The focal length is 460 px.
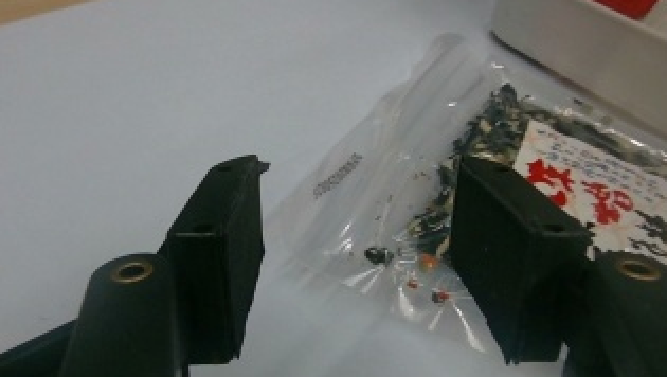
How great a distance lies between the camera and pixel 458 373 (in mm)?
158

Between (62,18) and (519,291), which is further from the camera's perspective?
(62,18)

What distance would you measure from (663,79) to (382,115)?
156 millimetres

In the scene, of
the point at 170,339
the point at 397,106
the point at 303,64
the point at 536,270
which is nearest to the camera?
the point at 170,339

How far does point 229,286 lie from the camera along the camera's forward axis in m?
0.08

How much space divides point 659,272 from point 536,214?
0.067ft

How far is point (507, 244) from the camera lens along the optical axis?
86mm

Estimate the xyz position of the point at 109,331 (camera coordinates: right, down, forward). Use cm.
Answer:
(-3.0, 1.9, 6.0)

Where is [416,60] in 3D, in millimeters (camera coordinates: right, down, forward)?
(51, -78, 287)

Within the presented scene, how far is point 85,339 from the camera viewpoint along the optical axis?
2.32 inches

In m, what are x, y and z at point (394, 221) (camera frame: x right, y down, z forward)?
(0.024, 0.013, 0.182)

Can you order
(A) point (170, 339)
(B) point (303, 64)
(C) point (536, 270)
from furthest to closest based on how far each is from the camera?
(B) point (303, 64) > (C) point (536, 270) > (A) point (170, 339)

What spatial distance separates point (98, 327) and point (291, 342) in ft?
0.33

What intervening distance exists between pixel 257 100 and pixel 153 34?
0.07 m

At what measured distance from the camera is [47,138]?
19.7cm

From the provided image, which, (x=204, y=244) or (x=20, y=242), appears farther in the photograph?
(x=20, y=242)

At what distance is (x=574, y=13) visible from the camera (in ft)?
0.88

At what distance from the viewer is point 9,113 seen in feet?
0.66

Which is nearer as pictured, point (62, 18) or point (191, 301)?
point (191, 301)

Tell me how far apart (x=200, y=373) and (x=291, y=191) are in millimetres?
85

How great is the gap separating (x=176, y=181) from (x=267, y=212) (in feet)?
0.14

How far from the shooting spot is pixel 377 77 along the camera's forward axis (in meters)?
0.27

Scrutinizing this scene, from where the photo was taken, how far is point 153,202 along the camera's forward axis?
184 millimetres
